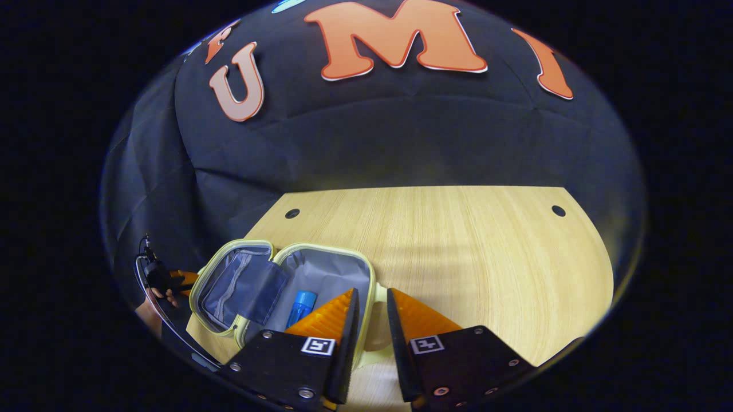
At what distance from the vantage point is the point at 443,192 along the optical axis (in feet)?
1.639

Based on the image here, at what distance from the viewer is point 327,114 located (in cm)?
39.2

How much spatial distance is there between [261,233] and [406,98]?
565 mm

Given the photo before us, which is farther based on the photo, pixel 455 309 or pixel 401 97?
pixel 401 97

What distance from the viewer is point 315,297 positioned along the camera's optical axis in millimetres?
296

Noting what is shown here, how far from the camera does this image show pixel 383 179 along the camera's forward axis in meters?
0.554

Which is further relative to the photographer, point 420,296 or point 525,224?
point 525,224

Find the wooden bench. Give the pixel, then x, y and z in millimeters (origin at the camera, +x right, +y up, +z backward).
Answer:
[469, 252], at (215, -65, -341)

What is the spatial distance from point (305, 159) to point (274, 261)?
37.9 centimetres

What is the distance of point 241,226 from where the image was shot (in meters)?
0.628

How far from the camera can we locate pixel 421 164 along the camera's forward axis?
47.6 centimetres

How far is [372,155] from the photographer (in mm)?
487

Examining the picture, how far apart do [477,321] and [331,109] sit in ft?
1.918

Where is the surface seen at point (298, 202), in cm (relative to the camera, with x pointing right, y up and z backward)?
(-22.1, 8.4, -60.9)

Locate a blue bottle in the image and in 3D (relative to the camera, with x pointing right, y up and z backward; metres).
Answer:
[301, 303], at (-0.104, -0.149, -0.275)

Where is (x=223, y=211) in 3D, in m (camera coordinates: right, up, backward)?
(-0.522, 0.053, -0.559)

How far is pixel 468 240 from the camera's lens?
14.28 inches

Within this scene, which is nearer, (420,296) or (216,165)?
(420,296)

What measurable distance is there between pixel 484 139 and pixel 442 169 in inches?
6.18
